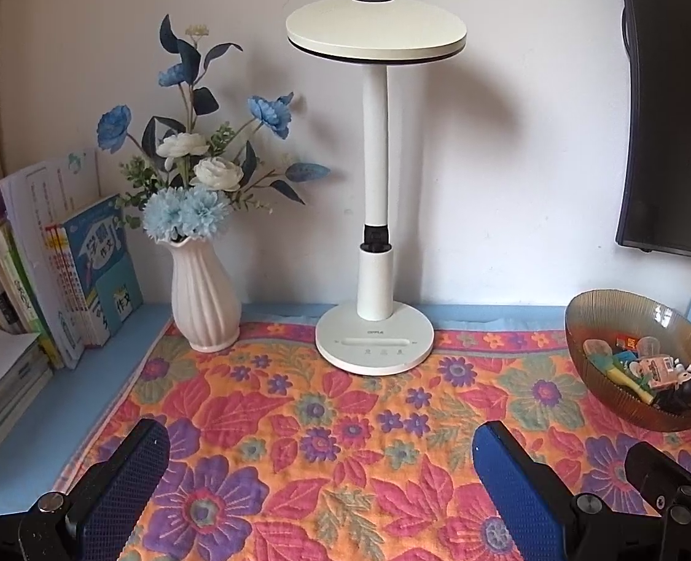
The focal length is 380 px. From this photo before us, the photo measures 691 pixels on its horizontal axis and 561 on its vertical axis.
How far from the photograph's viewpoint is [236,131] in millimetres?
497

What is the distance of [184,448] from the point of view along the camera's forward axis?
12.81 inches

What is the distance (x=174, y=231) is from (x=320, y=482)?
12.01 inches

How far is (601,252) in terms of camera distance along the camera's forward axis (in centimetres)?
54.7

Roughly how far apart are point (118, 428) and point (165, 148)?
0.322 meters

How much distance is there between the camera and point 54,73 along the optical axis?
43.7 cm

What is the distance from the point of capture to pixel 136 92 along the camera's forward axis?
1.527ft

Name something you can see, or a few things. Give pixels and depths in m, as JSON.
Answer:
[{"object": "white desk lamp", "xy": [373, 274], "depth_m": 0.488}, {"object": "flowered cloth", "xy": [297, 495], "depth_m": 0.290}, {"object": "blue table", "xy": [107, 391], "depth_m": 0.412}]

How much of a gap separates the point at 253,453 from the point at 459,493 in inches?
7.81

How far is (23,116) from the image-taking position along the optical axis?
46.4cm

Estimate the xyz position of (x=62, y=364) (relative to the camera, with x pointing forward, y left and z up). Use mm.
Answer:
(441, 425, -117)

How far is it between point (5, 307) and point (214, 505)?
44.1 centimetres

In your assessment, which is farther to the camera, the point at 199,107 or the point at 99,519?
the point at 199,107

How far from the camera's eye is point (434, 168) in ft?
1.688

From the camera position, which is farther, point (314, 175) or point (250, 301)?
point (250, 301)

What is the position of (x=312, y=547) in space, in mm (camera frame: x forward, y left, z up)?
(243, 23, -209)

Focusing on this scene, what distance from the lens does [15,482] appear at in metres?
0.251

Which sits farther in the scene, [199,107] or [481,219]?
[481,219]
